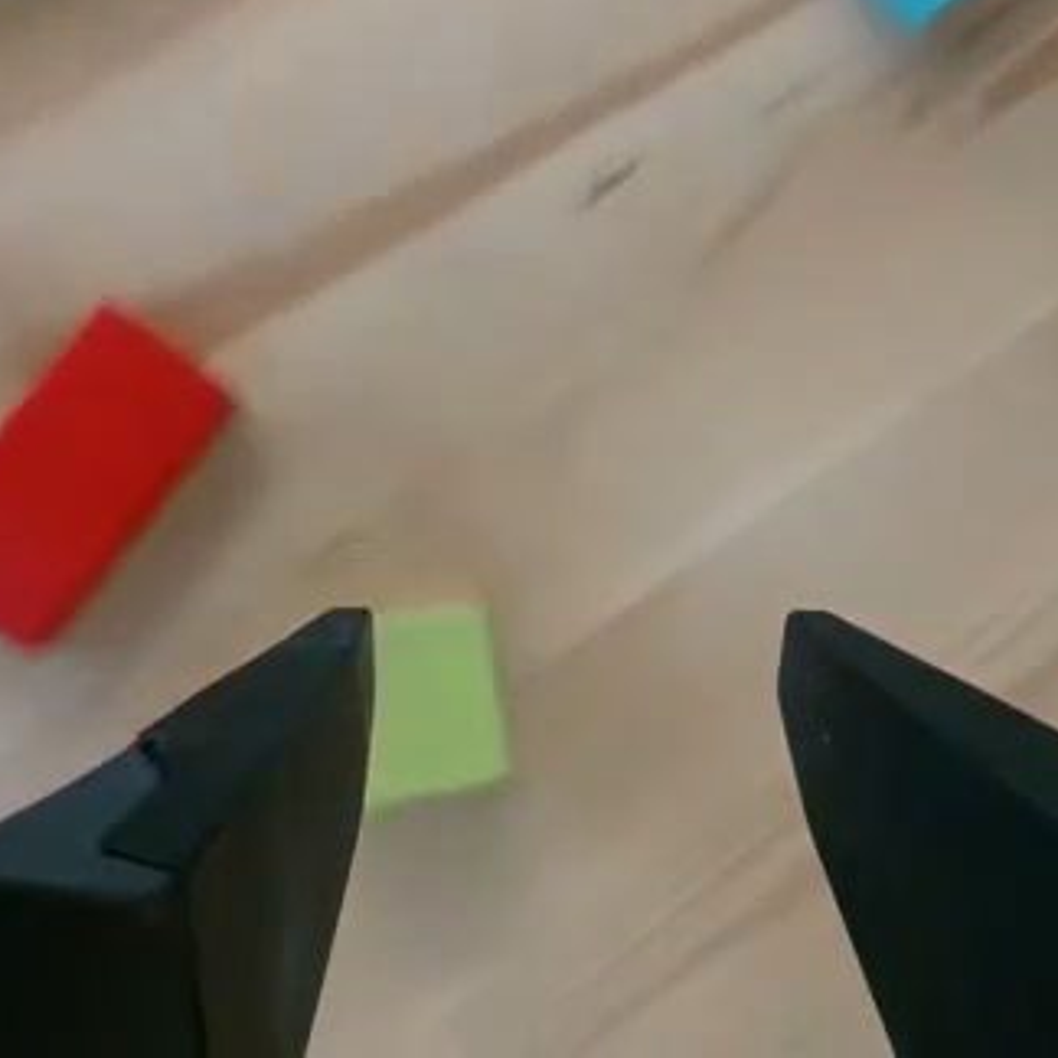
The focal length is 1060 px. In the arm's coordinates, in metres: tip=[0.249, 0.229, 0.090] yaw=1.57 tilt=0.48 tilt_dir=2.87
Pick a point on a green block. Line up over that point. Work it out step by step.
Green block: pixel (439, 736)
Spot straight below the gripper: (494, 637)
Error right in the image ≈ -0.011 m
Error up in the image ≈ -0.017 m
Image right, in the arm's axes = (cos(yaw), sin(yaw)) = (cos(1.57), sin(1.57)) = (0.001, 1.000)
Image up, in the arm's axes = (-sin(yaw), cos(yaw)) = (-1.000, 0.001)
Move = error right × image right + error up × image up = -0.011 × (0.001, 1.000) + (-0.017) × (-1.000, 0.001) = (0.017, -0.011) m
Target = tip + move = (0.249, 0.229) + (0.017, -0.011) = (0.266, 0.218) m
Length of the move = √(0.017² + (-0.011)²) = 0.02025 m
Lined up before the move (within 0.02 m)? 0.02025 ≥ 0.02, so no
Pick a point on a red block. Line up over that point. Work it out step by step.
Red block: pixel (96, 442)
Spot straight below the gripper: (494, 637)
Error right in the image ≈ -0.070 m
Error up in the image ≈ 0.035 m
Image right, in the arm's axes = (cos(yaw), sin(yaw)) = (cos(1.57), sin(1.57)) = (0.001, 1.000)
Image up, in the arm's axes = (-sin(yaw), cos(yaw)) = (-1.000, 0.001)
Move = error right × image right + error up × image up = -0.070 × (0.001, 1.000) + 0.035 × (-1.000, 0.001) = (-0.035, -0.070) m
Target = tip + move = (0.249, 0.229) + (-0.035, -0.070) = (0.214, 0.159) m
Length of the move = √((-0.035)² + (-0.070)²) = 0.078 m
Lined up before the move (within 0.02 m)? 0.078 ≥ 0.02, so no
